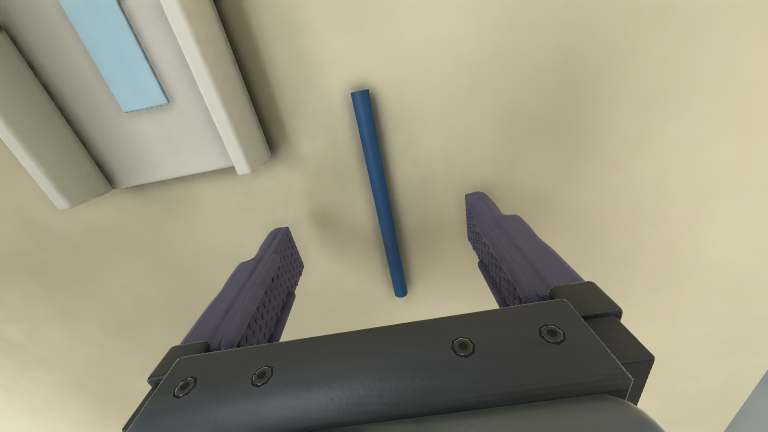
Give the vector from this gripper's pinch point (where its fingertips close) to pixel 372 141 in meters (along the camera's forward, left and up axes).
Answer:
(-0.002, 0.004, 0.050)

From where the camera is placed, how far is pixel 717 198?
182 millimetres

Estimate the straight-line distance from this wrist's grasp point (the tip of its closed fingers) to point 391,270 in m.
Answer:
0.049

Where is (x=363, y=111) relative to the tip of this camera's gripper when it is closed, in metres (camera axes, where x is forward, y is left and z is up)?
(-0.010, 0.008, 0.063)

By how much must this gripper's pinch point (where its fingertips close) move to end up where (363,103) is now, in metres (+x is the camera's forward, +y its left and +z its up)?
(-0.011, 0.008, 0.067)

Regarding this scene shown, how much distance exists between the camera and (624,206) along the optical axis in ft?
0.600

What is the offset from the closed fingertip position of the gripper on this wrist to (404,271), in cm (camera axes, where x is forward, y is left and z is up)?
(5.1, -1.7, -3.2)

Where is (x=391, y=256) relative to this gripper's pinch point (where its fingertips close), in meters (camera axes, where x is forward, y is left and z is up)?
(0.033, -0.007, -0.018)

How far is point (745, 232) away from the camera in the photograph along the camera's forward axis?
0.194m

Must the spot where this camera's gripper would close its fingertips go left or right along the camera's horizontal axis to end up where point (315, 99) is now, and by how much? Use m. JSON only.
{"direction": "left", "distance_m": 0.035}

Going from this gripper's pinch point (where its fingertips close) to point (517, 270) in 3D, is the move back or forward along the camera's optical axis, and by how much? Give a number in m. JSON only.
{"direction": "back", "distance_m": 0.065}

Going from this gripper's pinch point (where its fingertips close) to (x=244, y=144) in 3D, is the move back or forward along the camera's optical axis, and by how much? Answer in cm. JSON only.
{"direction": "back", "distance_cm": 2.4}

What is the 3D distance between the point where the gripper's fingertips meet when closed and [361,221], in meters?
0.034

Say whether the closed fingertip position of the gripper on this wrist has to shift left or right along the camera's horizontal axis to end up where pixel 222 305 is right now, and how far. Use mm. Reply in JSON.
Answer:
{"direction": "left", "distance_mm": 55}

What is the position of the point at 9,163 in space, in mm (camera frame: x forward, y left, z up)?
(162, 220, 31)

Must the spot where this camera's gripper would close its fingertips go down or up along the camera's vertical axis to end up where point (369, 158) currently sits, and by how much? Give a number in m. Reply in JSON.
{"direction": "up", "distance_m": 0.041}

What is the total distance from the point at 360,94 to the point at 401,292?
0.134 meters

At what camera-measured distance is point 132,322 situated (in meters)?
0.222
